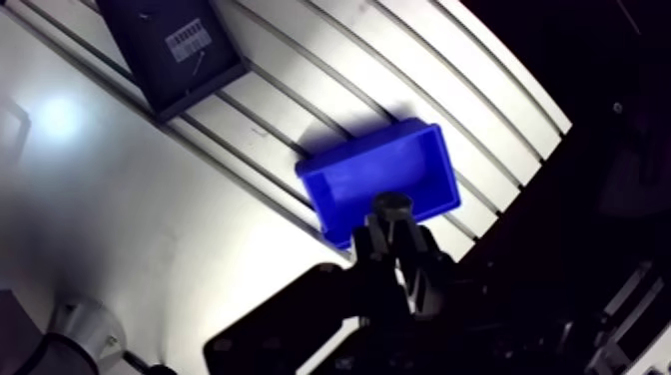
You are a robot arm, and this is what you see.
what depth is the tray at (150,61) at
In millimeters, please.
423 millimeters
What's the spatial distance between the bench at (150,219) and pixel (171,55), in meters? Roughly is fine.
0.22 meters
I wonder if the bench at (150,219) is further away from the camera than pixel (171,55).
yes
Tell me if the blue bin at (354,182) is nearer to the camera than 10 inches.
no
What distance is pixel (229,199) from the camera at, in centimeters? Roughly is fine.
48 centimeters
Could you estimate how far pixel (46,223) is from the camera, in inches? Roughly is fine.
19 inches
